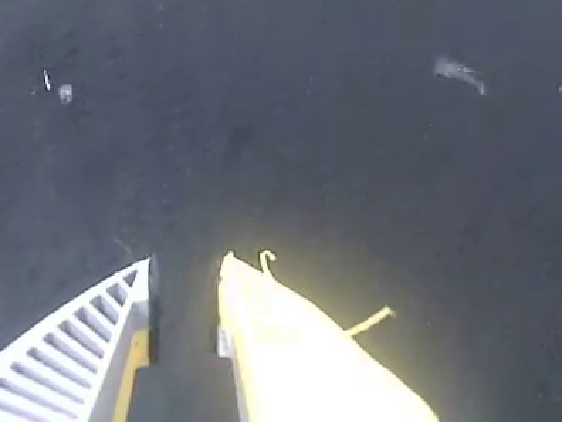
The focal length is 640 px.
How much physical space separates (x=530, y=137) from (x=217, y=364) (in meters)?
0.179

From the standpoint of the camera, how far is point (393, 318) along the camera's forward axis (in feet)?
0.830

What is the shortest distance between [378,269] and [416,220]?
0.097ft

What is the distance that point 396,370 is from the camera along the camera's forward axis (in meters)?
0.244

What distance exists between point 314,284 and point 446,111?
0.370ft

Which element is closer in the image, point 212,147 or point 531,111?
point 212,147

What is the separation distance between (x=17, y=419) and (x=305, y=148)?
21.2cm

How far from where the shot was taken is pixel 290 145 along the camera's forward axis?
0.282 m

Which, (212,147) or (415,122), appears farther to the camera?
(415,122)

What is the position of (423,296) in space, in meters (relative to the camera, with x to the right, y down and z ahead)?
(0.054, 0.032, 0.260)

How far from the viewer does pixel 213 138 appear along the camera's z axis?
27.7 cm

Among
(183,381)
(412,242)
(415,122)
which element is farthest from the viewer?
(415,122)

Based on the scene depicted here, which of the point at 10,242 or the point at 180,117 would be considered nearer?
the point at 10,242

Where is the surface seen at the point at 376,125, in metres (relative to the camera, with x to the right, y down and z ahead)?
(0.043, -0.039, 0.296)

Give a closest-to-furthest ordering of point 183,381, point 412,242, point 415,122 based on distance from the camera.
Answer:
1. point 183,381
2. point 412,242
3. point 415,122

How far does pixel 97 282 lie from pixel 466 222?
15.3 cm

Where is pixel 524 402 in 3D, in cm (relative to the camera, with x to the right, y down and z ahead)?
(8.6, 6.7, 24.8)

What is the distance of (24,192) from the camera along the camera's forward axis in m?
0.249

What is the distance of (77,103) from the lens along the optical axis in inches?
10.77

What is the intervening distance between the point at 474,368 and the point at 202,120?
145 millimetres

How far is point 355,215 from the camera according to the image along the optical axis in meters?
0.272

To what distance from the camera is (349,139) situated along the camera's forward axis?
29.0cm

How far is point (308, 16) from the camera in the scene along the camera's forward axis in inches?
12.72
